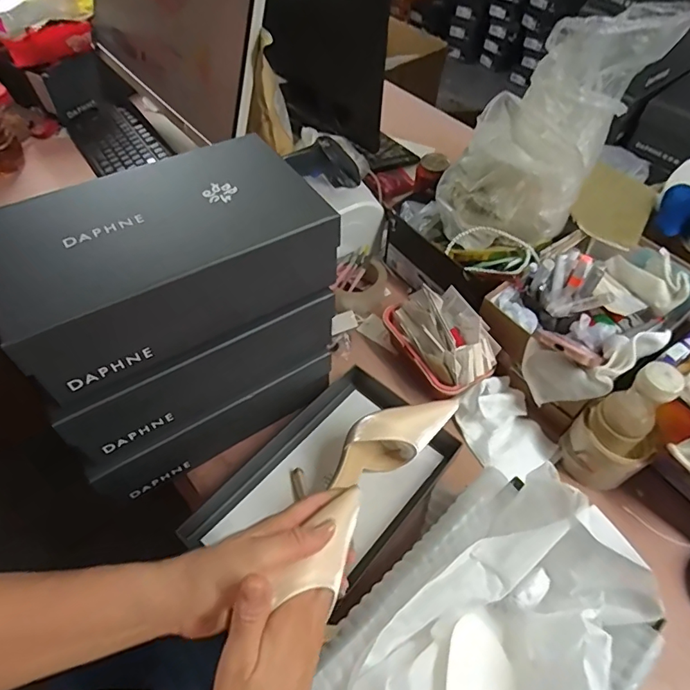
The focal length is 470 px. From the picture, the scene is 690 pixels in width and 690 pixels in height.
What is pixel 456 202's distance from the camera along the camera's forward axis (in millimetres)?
704

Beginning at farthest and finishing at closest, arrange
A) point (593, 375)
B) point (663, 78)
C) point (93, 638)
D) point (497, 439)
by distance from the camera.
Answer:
point (663, 78), point (497, 439), point (593, 375), point (93, 638)

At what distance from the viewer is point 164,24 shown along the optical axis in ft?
2.737

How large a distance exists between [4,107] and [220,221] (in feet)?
2.599

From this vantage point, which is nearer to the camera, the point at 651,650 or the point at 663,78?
the point at 651,650

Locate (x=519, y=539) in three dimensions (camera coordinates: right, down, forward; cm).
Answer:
(15.8, 17.6, 42.6)

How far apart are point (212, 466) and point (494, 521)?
343mm

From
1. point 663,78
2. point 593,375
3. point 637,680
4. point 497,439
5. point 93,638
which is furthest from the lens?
point 663,78

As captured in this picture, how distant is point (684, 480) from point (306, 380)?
47.3 cm

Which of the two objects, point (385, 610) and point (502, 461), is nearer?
point (385, 610)

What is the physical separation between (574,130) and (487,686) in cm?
64.7

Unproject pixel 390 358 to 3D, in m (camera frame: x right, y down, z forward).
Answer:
(0.073, 0.021, 0.748)

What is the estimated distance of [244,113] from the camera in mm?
752

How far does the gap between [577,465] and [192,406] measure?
0.471 m

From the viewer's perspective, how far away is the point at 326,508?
0.379m

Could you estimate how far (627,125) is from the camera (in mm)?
848

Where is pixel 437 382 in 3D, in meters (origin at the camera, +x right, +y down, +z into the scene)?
(0.122, 0.049, 0.621)

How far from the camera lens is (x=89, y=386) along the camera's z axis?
16.98 inches

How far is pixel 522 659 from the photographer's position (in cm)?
42.1

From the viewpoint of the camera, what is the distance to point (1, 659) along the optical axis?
0.981 ft

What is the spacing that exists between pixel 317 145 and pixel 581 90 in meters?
0.361

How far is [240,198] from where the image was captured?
18.55 inches

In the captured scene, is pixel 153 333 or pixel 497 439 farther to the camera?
pixel 497 439
